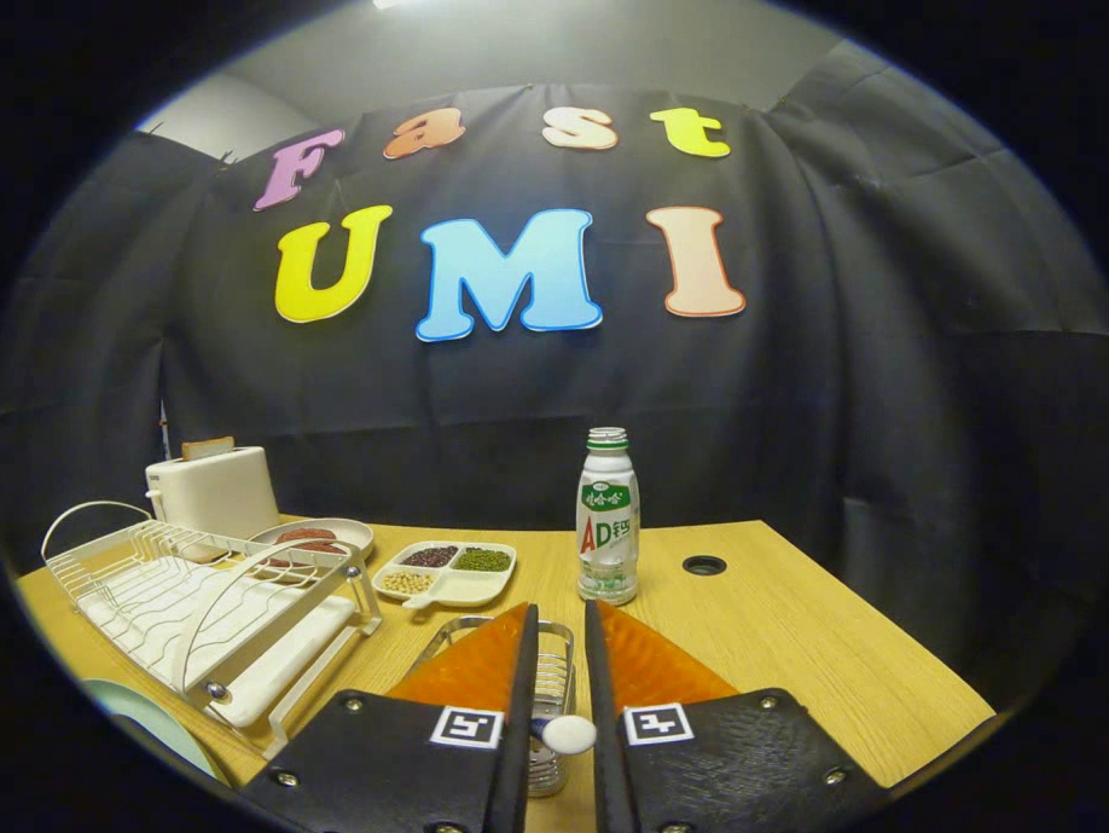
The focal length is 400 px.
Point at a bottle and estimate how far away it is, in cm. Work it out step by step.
Pixel: (608, 518)
Edges: (575, 516), (639, 516)
Size in the image = 639 - 575 = 64 px
Actual size ≈ 5.9 cm
Depth = focal length * actual size / size in the image = 400 * 5.9 / 64 = 36.9 cm
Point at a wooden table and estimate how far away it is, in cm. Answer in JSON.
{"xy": [822, 653], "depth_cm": 23.2}
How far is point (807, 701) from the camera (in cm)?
18.0
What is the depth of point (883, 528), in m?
0.551
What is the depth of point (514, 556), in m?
0.472
